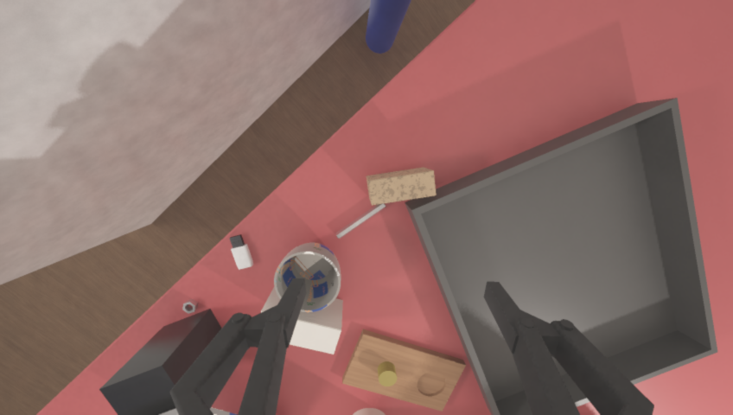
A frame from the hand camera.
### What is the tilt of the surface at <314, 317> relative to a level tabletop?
about 90 degrees

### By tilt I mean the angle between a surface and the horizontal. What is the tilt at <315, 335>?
about 0 degrees

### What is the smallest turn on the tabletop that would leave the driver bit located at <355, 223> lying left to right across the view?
about 35 degrees

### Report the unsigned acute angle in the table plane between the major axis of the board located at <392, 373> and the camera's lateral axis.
about 21 degrees

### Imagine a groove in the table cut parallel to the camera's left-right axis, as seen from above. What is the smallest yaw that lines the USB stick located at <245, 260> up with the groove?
about 77 degrees

